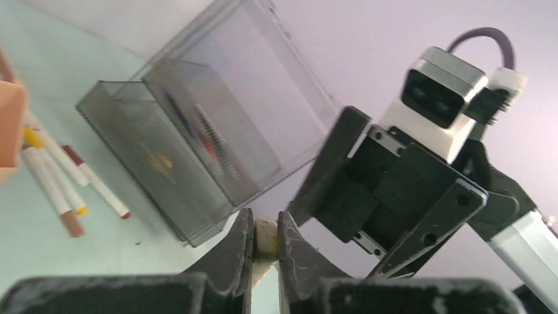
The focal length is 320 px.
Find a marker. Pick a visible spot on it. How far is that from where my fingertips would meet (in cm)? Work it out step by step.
Where the fingertips would meet: at (269, 219), depth: about 14.9 cm
Marker: at (97, 183), depth: about 42.7 cm
Forward = object depth - fingertip depth = 42.7 - 14.9 = 27.8 cm
Right of the fingertips: about -23.2 cm
Down from the fingertips: about -1.4 cm
Total distance = sqrt(forward^2 + right^2 + down^2) = sqrt(27.8^2 + (-23.2)^2 + (-1.4)^2) = 36.2 cm
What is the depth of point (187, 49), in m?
0.523
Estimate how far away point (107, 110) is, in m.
0.396
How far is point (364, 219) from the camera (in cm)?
25.8
